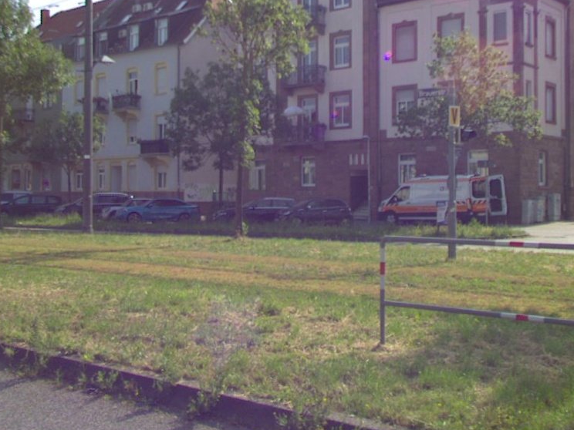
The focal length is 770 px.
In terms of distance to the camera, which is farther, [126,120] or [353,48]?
[126,120]

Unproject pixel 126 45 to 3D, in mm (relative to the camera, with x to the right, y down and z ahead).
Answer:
(-12325, -12586, 57919)

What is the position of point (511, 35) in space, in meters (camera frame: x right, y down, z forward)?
(11.15, -8.64, 38.03)

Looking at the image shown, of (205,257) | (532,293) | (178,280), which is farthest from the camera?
(205,257)

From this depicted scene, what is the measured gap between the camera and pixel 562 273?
12.9 m

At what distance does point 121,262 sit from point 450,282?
6.41 meters

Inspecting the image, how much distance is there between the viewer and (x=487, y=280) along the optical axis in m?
11.5

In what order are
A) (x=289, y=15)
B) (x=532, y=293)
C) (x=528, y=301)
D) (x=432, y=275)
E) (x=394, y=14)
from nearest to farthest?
(x=528, y=301) → (x=532, y=293) → (x=432, y=275) → (x=289, y=15) → (x=394, y=14)

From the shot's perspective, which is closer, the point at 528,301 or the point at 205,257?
the point at 528,301

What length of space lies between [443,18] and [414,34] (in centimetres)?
184

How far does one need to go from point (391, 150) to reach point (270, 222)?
12.5m

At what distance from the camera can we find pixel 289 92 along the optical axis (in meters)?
46.6

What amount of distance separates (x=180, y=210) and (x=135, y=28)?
22.2 metres

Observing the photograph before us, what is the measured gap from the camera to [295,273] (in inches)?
499

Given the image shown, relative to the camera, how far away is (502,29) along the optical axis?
38.5 m

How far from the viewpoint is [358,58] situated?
143 ft

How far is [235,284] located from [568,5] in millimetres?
37702

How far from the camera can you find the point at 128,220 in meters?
39.3

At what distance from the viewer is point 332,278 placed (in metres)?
12.1

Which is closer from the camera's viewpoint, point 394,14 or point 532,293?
point 532,293

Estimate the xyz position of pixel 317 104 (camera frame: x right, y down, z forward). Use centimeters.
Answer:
(180, -640, 4541)

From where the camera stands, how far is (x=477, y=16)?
39125 mm

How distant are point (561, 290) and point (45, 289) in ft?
22.3
